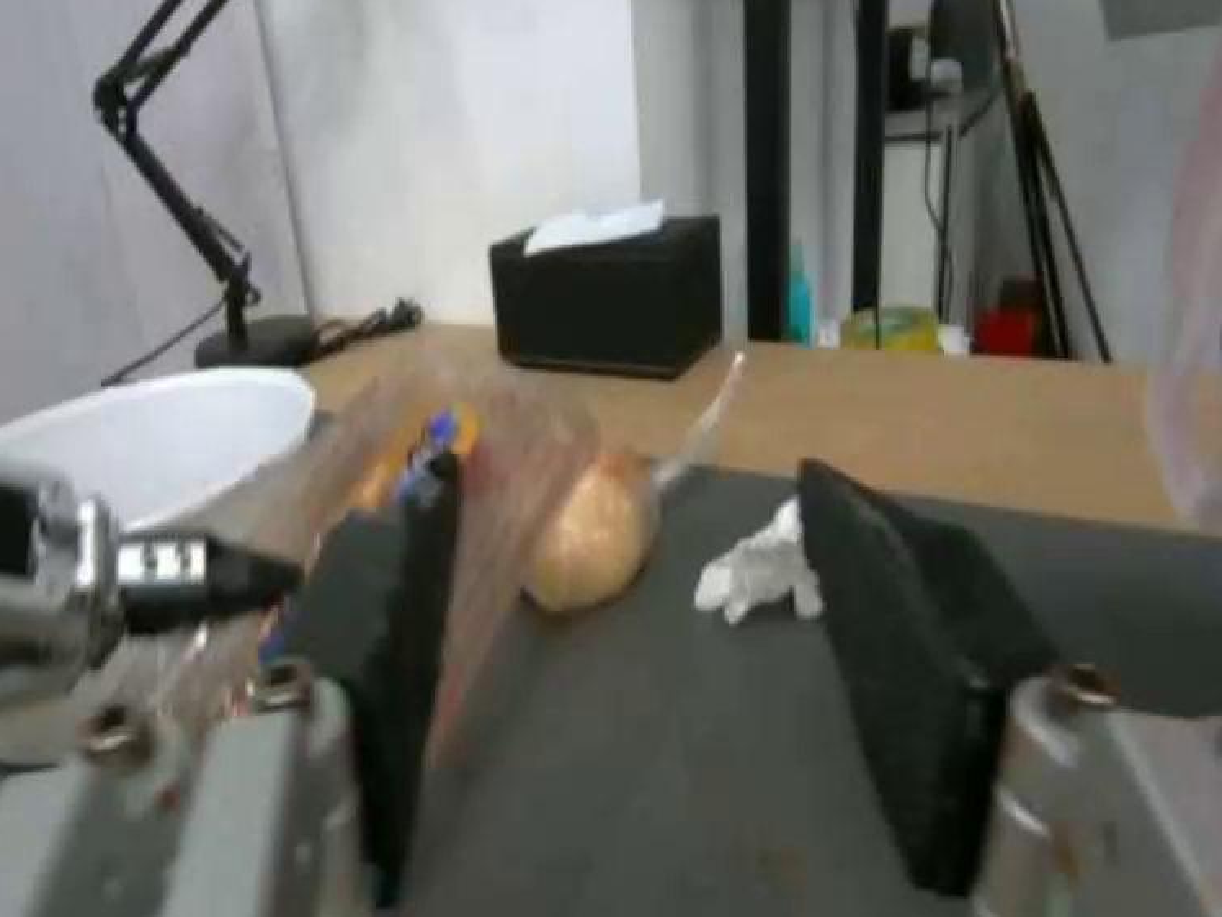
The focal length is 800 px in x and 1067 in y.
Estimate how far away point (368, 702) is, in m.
0.08
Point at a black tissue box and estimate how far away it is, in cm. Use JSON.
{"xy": [634, 304], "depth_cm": 76.2}
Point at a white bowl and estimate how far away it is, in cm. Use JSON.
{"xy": [165, 443], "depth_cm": 54.1}
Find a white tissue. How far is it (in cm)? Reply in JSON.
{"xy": [564, 231], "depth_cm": 81.7}
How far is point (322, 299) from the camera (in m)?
1.14
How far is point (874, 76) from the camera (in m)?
1.35
